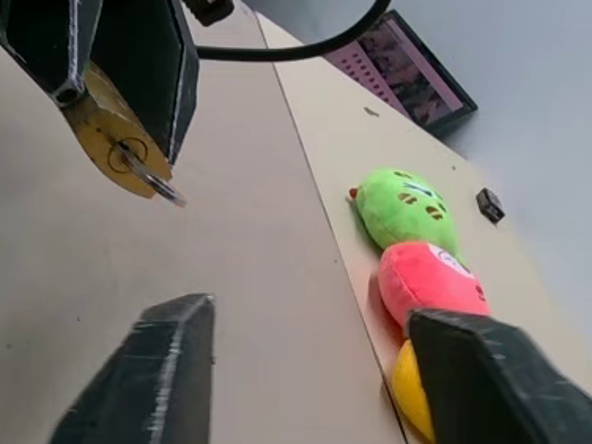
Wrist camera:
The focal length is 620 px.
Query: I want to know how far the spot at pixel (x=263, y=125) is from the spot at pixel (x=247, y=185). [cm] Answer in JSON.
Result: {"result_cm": 9.1}
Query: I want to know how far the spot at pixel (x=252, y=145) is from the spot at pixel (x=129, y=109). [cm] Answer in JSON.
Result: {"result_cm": 28.1}
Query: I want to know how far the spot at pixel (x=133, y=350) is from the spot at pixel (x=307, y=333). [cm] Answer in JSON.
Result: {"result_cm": 25.4}
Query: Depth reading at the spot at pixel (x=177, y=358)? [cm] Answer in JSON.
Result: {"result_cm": 7.3}
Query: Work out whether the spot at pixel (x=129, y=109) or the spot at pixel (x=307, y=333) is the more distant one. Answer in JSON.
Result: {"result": "spot at pixel (x=307, y=333)"}
